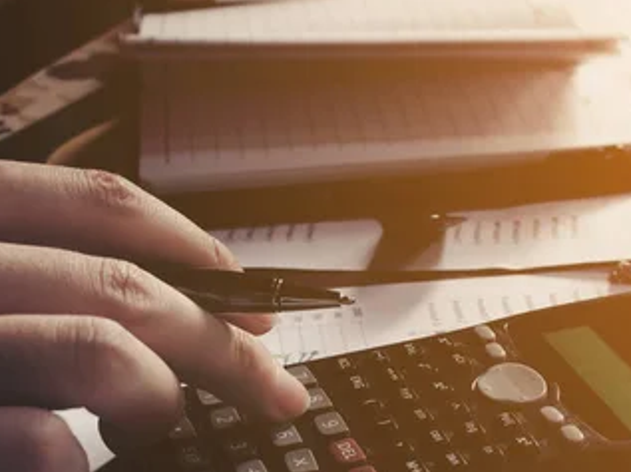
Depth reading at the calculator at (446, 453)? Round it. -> approximately 0.43 m
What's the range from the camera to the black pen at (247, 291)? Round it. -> approximately 0.44 m
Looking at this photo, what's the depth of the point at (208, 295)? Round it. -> approximately 0.45 m
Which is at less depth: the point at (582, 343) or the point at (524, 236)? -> the point at (582, 343)
